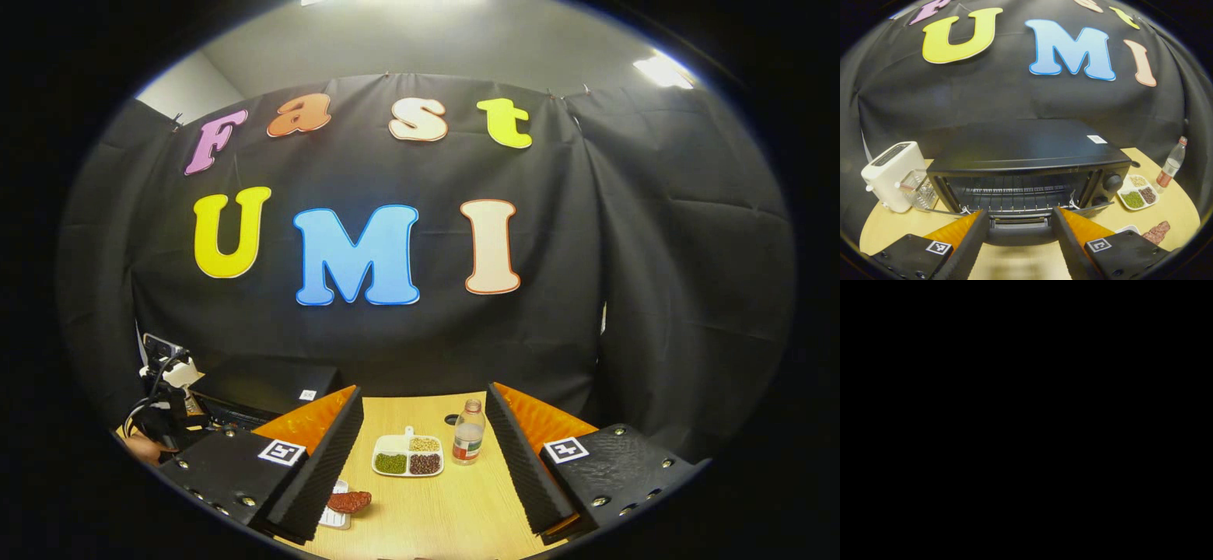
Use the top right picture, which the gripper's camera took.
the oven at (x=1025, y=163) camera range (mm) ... 194
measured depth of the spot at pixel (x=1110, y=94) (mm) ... 479
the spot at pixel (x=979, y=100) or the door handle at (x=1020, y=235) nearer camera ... door handle at (x=1020, y=235)
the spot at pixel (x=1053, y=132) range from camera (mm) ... 308
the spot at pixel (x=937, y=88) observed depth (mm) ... 420
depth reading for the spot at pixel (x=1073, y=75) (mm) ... 447
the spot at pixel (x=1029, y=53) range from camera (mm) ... 405
